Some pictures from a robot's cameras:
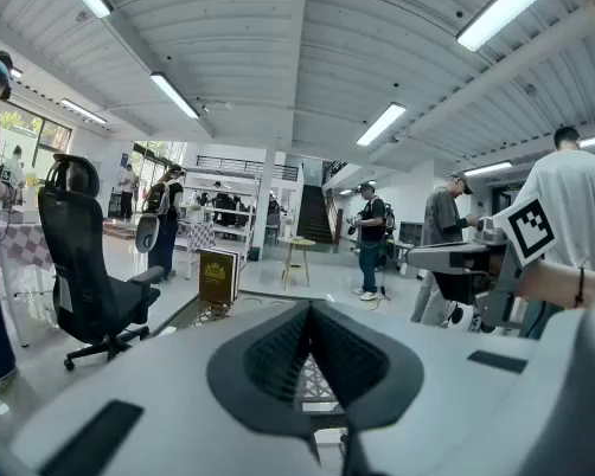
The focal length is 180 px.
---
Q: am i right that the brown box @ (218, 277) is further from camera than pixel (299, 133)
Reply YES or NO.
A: NO
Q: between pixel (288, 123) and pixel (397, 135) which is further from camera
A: That's pixel (288, 123).
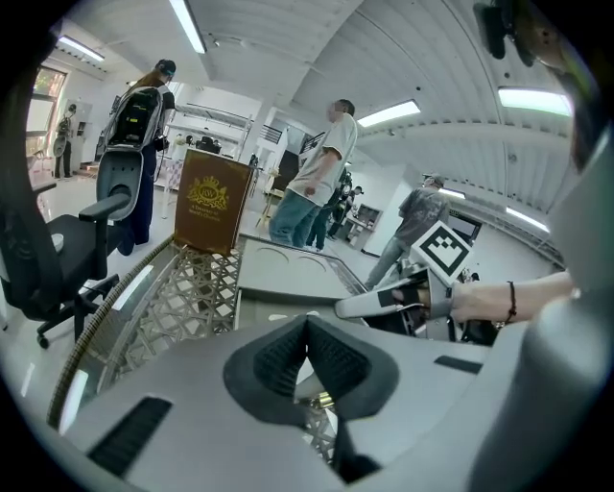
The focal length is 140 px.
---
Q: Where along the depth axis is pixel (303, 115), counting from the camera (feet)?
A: 8.9 feet or so.
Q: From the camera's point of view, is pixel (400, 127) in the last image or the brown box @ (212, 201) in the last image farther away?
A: Probably pixel (400, 127) in the last image.
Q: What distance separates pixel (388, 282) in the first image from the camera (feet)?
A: Pixel (388, 282) in the first image sits about 10.8 feet away.
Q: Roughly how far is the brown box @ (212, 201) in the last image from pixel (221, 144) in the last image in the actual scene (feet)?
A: The distance is about 12.0 feet.
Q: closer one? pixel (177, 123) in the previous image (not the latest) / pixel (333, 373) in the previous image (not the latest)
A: That would be pixel (333, 373) in the previous image (not the latest).
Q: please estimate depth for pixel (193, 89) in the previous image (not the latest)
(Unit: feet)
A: 6.7 feet, roughly.
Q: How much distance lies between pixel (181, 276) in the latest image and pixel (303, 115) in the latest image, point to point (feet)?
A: It comes to 13.0 feet.
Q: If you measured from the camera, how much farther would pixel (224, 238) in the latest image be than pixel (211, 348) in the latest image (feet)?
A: I'd say 0.9 feet.
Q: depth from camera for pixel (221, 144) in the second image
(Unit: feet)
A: The depth is 8.6 feet.
